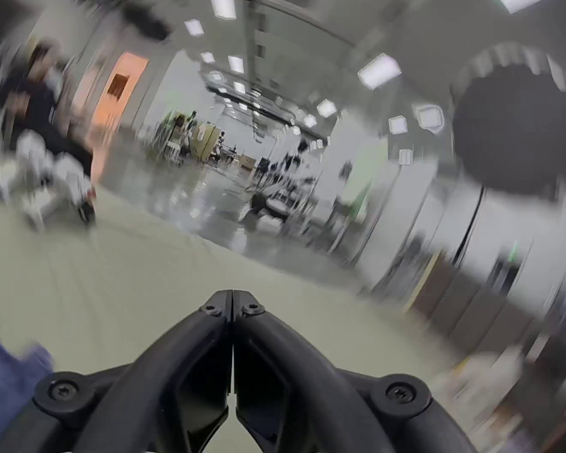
Operator: What is the Euclidean distance between pixel (311, 204) and pixel (423, 194)?
1. 0.70 m
2. 1.23 m
3. 2.15 m
Robot: 3.
Operator: Is the camera more than 10 m away from pixel (311, 204)?
1. No
2. Yes
Robot: 1.
Operator: Of the two, pixel (362, 288) and pixel (243, 108), which one is farther back?
1. pixel (362, 288)
2. pixel (243, 108)
Robot: 2.
Operator: If you measured straight from pixel (243, 284) to pixel (362, 288) with a ruler, what would you get?
1. 4.07 m
2. 7.06 m
3. 2.35 m
4. 12.25 m
Robot: 3.
Operator: Tell me how far into the scene pixel (423, 194) sits, measured from the camera.
1. 0.79 m
2. 2.54 m
3. 1.42 m
4. 4.56 m
Robot: 2.
